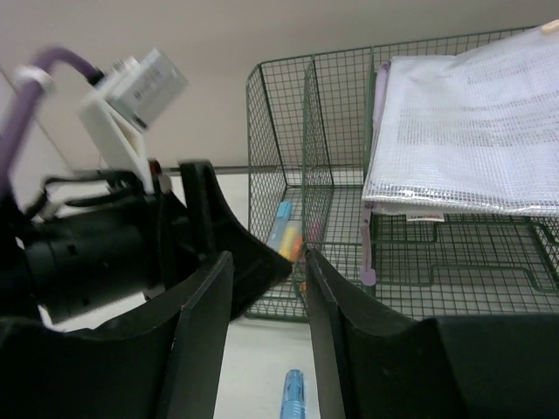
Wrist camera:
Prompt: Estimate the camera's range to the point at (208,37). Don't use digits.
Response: six hundred forty-five millimetres

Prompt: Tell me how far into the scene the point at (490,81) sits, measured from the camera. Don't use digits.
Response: three hundred seventy-nine millimetres

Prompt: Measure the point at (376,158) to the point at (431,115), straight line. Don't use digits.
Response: one hundred two millimetres

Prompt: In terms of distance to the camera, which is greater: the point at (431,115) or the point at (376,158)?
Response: the point at (431,115)

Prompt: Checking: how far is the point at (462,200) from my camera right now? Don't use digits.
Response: two hundred forty-seven millimetres

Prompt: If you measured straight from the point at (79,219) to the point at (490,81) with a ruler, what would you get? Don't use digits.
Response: four hundred twenty millimetres

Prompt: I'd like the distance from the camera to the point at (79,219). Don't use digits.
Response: one hundred eighty millimetres

